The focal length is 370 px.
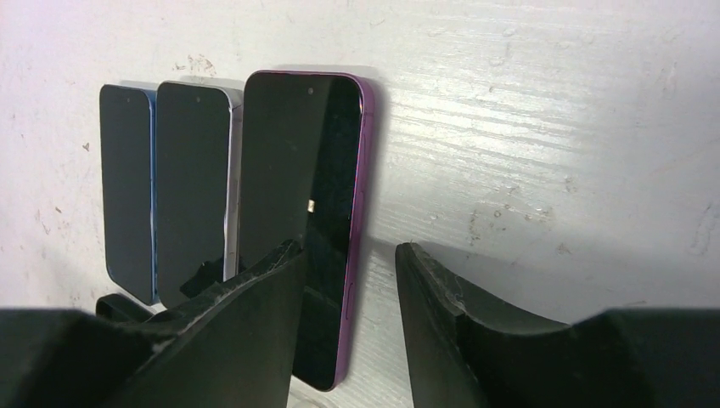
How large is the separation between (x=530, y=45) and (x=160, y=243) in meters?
0.232

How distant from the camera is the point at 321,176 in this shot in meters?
0.159

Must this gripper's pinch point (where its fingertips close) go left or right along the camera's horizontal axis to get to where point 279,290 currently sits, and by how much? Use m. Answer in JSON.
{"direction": "left", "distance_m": 0.018}

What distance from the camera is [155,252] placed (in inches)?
9.57

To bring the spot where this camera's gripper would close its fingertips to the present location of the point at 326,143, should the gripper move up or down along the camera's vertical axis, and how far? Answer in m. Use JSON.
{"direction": "up", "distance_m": 0.043}

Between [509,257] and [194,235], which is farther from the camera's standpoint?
[194,235]

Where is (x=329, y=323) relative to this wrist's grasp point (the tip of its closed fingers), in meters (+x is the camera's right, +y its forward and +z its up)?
(-0.010, 0.018, -0.036)

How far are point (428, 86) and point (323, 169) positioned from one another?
0.055m

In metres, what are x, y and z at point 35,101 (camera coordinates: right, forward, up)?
(-0.300, 0.339, 0.095)

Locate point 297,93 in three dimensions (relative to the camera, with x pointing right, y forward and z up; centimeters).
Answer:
(-2.6, 16.0, 4.8)

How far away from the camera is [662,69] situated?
0.102m

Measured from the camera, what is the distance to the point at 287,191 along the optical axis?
17.1 cm

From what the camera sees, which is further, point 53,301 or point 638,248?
point 53,301

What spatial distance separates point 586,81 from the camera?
0.111 meters

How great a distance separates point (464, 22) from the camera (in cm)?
12.8

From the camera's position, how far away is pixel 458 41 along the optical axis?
0.427ft

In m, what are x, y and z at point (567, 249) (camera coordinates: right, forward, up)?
(0.069, 0.120, -0.015)

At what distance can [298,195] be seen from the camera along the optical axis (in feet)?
0.549

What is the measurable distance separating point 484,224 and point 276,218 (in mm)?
95

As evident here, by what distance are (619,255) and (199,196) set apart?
0.640ft

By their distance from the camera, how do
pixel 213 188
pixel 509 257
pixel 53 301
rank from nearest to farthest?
pixel 509 257 → pixel 213 188 → pixel 53 301

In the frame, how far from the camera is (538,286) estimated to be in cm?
12.6

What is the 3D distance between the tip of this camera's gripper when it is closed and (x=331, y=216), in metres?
0.018

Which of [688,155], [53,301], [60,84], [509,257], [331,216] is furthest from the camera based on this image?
[53,301]

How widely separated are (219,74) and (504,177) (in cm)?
15.6

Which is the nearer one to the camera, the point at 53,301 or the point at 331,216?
the point at 331,216

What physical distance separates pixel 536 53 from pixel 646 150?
4.4cm
